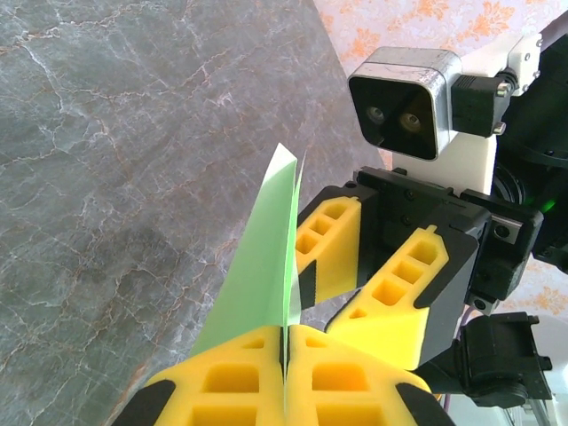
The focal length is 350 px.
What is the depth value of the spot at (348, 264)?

18.7 centimetres

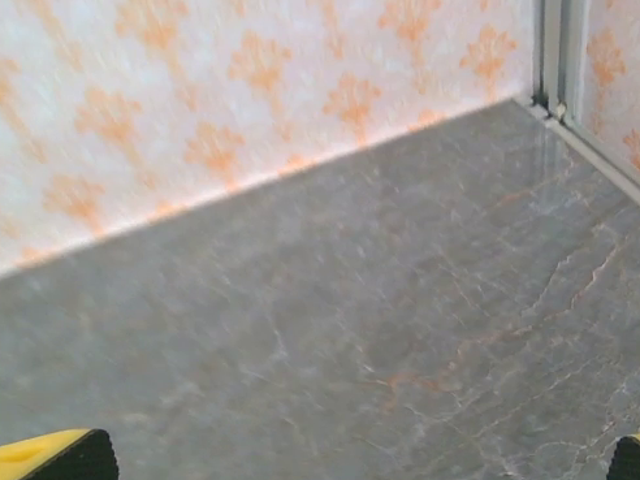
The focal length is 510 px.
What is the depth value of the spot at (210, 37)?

44.7 centimetres

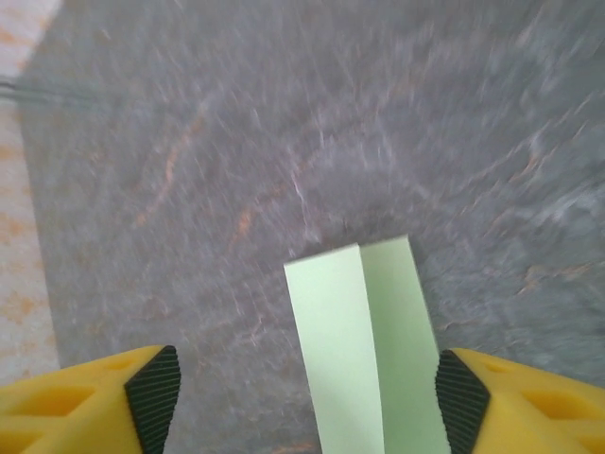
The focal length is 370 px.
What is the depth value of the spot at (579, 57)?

14.6 centimetres

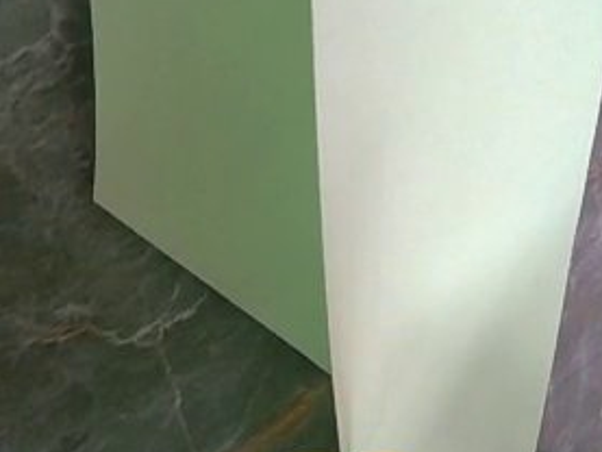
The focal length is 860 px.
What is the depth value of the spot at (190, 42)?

8.5 centimetres

